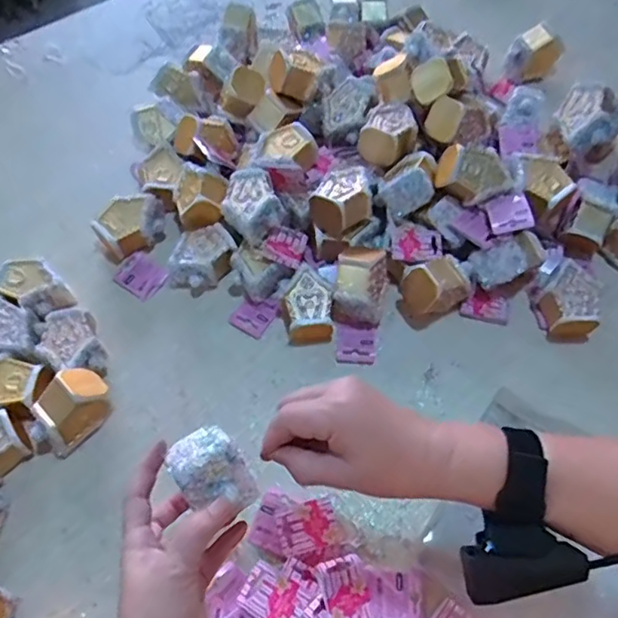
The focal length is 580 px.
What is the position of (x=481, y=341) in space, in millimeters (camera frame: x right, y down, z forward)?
(202, 39, 681)

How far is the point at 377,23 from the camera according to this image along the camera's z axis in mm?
881

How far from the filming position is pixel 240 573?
22.08 inches

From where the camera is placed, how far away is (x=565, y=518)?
35.9cm

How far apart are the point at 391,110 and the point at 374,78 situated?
65 millimetres

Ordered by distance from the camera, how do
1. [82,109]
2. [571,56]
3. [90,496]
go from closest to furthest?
[90,496] → [82,109] → [571,56]

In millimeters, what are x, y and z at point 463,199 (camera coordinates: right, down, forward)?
(188, -133, 703)

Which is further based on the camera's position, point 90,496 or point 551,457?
point 90,496

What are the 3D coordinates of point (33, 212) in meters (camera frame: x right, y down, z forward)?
(-0.378, -0.132, 0.795)

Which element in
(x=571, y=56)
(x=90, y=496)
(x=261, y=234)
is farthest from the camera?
(x=571, y=56)

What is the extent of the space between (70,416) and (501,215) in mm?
524

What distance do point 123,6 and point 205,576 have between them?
3.052ft

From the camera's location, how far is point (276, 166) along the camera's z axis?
69.8 cm

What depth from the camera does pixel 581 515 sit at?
35.6cm

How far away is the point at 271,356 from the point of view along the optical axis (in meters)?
0.68

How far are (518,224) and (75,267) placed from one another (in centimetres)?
54.2

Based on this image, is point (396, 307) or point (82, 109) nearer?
point (396, 307)

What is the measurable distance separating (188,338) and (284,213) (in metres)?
0.19

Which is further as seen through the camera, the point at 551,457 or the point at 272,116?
the point at 272,116

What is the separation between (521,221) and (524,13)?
0.58m

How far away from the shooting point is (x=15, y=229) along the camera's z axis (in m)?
0.78

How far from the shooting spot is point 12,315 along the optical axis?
2.171 ft

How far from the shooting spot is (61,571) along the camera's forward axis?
23.04 inches
